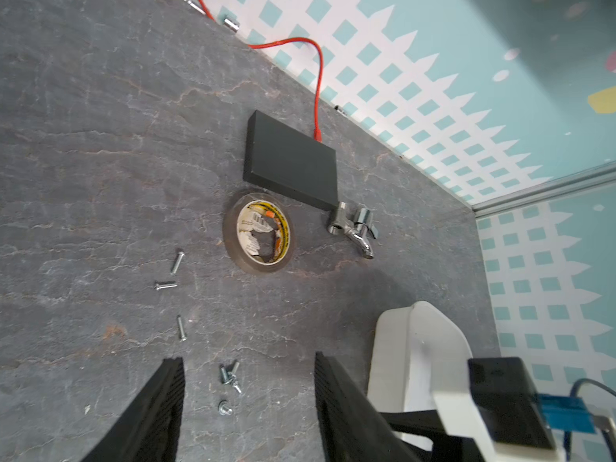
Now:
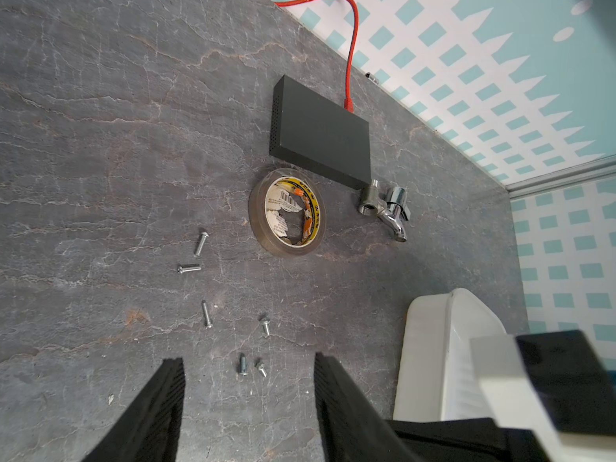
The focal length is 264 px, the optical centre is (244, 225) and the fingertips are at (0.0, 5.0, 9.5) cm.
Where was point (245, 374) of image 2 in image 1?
[218, 385]
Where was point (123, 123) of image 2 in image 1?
[107, 154]
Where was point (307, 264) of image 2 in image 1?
[278, 280]
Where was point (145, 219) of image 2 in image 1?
[125, 240]
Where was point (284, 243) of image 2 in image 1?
[255, 261]
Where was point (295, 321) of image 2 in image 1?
[267, 334]
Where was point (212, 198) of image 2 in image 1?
[189, 221]
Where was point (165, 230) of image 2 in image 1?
[143, 250]
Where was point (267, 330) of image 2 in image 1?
[240, 343]
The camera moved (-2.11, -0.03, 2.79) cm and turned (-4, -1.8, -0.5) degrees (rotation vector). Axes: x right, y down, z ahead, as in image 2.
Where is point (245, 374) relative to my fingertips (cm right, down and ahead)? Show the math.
Same point in image 1: (218, 385)
Lens distortion: small
Corrected for the turn = (218, 385) rotated by (4, 1.8, 0.5) degrees = (226, 360)
Parallax in x = 226 − 245 = -19 px
Pixels from centre = 226 − 244 = -18 px
Depth = (focal length × move right − pixels from centre × move ahead) ÷ parallax = (264 × (-2.11) − (-18) × 2.79) ÷ (-19) = (-557.04 − (-50.22)) ÷ (-19) = -506.82 ÷ (-19) = 26.7 cm
Right of the camera ≈ 0.1 cm
Down from the camera ≈ 14.1 cm
Offset = (right, down, depth) − fingertips = (0.1, 14.1, 26.7) − (0.0, 5.0, 9.5) = (0.1, 9.1, 17.2) cm
Would the fingertips close on that exact spot? no
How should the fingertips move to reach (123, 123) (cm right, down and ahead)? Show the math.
Same point in image 1: (107, 154)
Lens distortion: small, but non-square pixels can throw off triangulation
Estimated depth ≈ 25.7 cm
Right of the camera ≈ -11.9 cm
Down from the camera ≈ -9.3 cm
Offset = (right, down, depth) − fingertips = (-11.9, -9.3, 25.7) − (0.0, 5.0, 9.5) = (-11.9, -14.3, 16.2) cm
Would the fingertips close on that exact spot? no
